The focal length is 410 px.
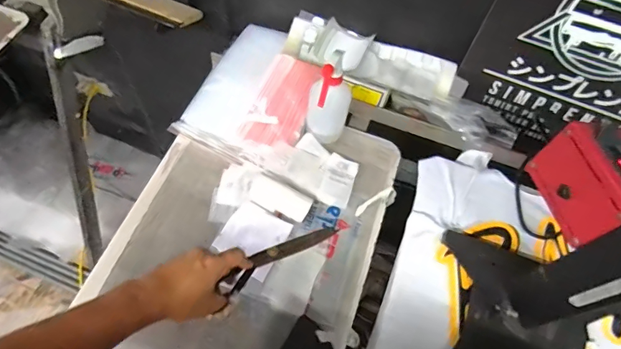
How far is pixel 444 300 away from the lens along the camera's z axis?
65.5 cm

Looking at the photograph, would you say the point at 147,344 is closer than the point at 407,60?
Yes

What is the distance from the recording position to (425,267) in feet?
2.258

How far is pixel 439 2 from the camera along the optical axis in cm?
72.2

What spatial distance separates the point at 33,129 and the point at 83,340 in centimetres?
158.7

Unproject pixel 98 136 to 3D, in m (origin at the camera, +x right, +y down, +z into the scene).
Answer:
(-0.888, -0.158, 1.712)

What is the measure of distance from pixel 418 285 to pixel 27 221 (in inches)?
59.37

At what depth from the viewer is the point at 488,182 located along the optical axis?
0.761 meters

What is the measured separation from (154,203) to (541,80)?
72.0cm

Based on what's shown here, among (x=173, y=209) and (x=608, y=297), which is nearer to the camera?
(x=608, y=297)

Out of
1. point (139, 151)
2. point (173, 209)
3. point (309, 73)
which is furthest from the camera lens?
point (139, 151)

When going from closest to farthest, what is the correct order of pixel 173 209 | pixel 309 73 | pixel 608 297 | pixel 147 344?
pixel 608 297, pixel 147 344, pixel 173 209, pixel 309 73

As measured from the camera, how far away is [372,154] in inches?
30.22

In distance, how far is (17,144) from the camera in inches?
64.19

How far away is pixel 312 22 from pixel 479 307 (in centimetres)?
60.6

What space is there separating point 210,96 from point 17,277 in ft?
3.786

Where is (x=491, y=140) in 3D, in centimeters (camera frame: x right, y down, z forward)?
(36.0, -6.8, 81.6)

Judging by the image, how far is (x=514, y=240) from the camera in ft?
2.337

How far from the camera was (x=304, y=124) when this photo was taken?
76.5 centimetres

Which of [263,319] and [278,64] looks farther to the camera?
[278,64]

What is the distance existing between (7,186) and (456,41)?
5.215 feet

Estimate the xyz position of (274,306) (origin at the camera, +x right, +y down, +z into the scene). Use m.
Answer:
(-0.055, 0.204, 0.632)

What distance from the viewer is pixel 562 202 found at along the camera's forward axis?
486 millimetres
